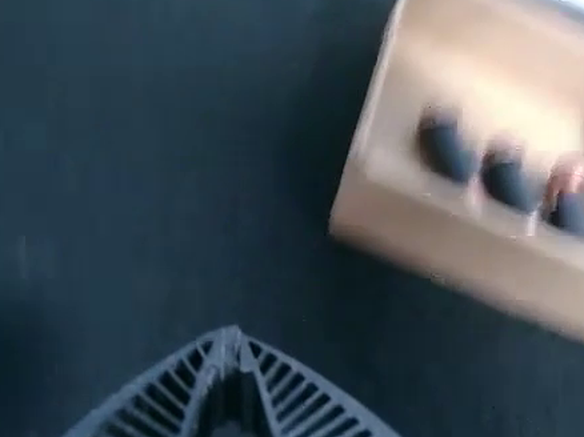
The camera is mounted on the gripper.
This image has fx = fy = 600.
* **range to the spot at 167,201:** 0.226 meters.
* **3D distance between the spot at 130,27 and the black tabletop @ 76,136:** 0.072 meters.
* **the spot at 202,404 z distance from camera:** 0.103 meters.
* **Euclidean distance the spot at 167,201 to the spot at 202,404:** 0.132 meters.
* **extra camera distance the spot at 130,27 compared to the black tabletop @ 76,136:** 0.045 meters.
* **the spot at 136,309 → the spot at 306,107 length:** 0.131 meters.
